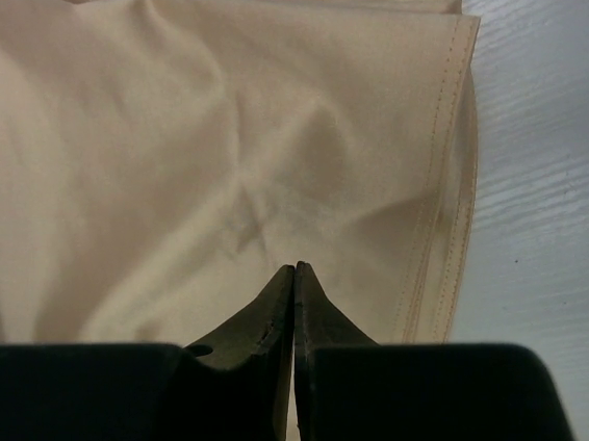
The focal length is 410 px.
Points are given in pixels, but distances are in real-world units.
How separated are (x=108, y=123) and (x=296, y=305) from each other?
0.16 m

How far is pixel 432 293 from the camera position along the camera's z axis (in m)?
0.19

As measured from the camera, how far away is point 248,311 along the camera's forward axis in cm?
9.9

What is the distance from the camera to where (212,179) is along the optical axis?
0.20 meters

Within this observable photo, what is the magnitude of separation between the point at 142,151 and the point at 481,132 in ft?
0.52

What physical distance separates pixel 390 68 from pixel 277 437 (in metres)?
0.14

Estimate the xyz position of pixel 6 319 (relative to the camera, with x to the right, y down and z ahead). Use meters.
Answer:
(-0.190, 0.066, 0.277)

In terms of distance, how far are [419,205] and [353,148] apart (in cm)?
3.8

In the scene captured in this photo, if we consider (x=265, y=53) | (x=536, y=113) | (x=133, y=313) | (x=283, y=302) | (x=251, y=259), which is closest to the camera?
(x=283, y=302)

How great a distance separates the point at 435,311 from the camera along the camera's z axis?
18.8 centimetres

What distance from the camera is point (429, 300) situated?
0.19 metres

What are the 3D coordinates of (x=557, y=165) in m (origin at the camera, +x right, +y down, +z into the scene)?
(0.104, -0.022, 0.158)

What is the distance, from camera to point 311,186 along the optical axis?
187 mm

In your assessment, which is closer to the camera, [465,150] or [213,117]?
[465,150]

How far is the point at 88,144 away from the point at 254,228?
10.0cm

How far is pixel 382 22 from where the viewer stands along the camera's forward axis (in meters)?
0.16

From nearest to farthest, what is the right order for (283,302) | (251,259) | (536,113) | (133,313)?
(283,302), (536,113), (251,259), (133,313)

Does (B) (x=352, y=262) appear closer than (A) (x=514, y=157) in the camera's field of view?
No

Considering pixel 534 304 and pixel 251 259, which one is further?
pixel 251 259

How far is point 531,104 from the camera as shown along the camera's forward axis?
0.15 m

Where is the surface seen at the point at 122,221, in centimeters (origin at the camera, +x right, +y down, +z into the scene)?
(-9.3, 0.0, 22.6)

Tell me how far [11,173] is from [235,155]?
143mm

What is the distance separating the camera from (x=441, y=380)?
3.2 cm
